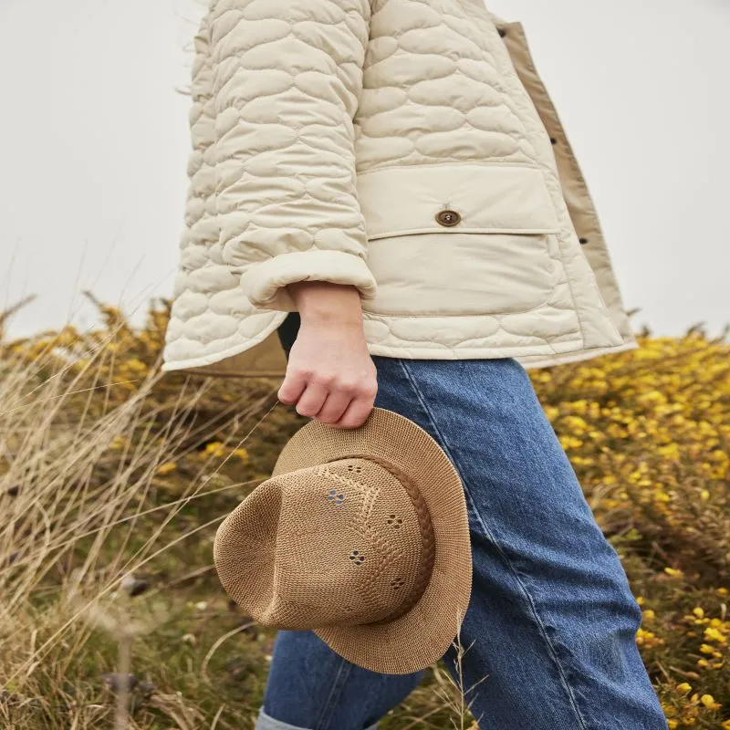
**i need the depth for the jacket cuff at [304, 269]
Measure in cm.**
The camera is 121.9 centimeters from the jacket cuff at [304, 269].

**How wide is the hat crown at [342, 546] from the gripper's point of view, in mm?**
Roughly 181 millimeters.

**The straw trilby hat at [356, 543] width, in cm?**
roughly 24.7 centimeters

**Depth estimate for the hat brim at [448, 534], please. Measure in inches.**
Somewhere near 50.4 inches.

